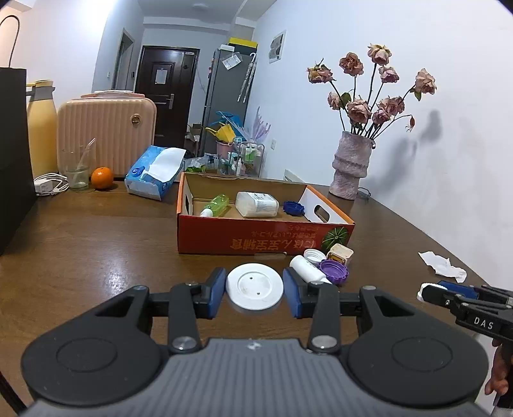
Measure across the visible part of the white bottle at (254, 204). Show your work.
Physical size ~ 10.2 cm
Opposite edges: (235, 203), (278, 207)
Size in the image = sqrt((278 - 235)**2 + (207 - 203)**2) = 43 px
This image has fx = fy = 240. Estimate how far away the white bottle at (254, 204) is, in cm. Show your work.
Distance from the camera = focal length * physical size / size in the image = 240 * 10.2 / 43 = 56.9 cm
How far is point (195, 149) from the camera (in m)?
3.82
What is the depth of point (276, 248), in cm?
41.7
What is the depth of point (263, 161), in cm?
234.8
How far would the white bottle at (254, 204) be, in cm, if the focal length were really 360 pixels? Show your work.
Distance from the camera = focal length * physical size / size in the image = 360 * 10.2 / 43 = 85.4 cm
